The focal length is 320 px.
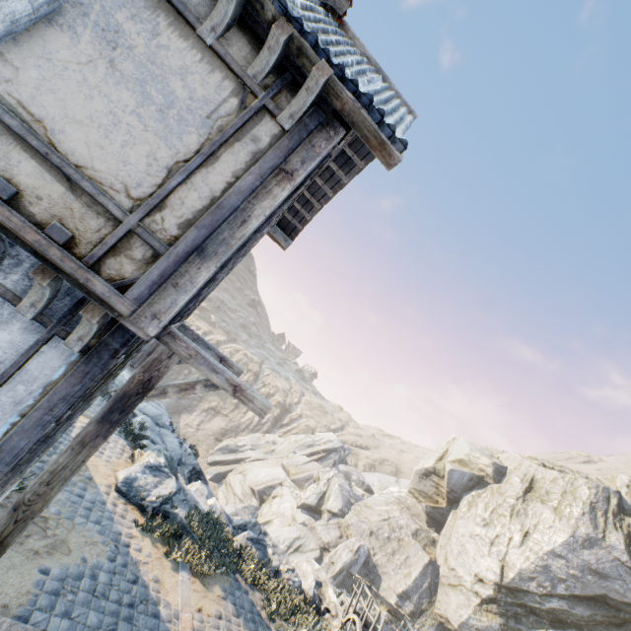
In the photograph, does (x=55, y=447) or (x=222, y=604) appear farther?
(x=55, y=447)

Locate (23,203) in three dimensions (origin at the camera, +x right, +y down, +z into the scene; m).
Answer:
(-2.35, -0.90, 2.54)

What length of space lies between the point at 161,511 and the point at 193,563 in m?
1.50

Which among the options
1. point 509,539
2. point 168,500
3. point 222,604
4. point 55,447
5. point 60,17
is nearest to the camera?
point 60,17

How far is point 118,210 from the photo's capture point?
2.74 meters

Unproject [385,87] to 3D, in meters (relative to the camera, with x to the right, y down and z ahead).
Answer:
(1.24, -4.02, 5.55)

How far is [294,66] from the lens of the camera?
326 cm

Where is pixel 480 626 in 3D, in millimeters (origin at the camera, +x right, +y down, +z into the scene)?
(10493, 19765, 20047)

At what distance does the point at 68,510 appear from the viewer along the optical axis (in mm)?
6105

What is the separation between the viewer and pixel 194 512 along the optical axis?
27.1ft

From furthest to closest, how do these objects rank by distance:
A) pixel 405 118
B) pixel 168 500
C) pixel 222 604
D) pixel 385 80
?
pixel 168 500 → pixel 222 604 → pixel 385 80 → pixel 405 118

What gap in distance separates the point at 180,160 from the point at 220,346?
59944 millimetres

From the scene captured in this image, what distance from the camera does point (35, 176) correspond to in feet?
8.42

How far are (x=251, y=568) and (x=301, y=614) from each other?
5.66 ft

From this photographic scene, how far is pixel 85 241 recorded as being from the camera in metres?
2.69

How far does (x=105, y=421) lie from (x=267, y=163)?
3116 mm

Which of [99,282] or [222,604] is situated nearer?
[99,282]

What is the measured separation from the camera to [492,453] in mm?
32219

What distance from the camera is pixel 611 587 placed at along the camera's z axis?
62.4 feet

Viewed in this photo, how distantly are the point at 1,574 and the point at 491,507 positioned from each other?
30.6m

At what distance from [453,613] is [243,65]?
30794 mm

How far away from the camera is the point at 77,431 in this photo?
8.53 m
